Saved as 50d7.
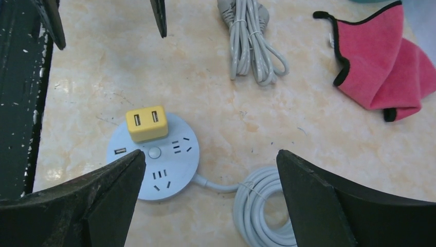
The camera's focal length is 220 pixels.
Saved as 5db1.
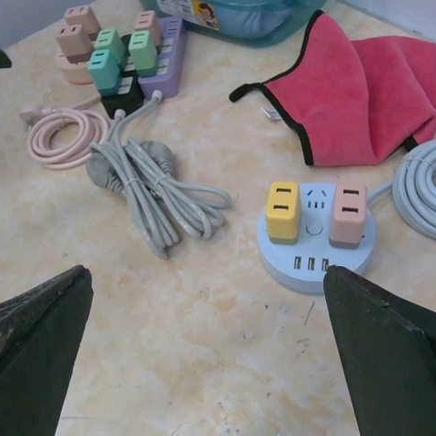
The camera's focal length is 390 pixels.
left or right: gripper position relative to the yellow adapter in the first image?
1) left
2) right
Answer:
2)
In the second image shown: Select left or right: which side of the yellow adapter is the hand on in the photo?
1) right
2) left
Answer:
2)
